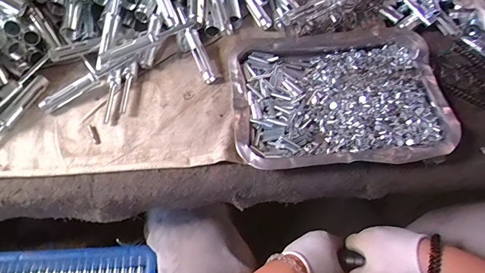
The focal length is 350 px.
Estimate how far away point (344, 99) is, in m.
0.431
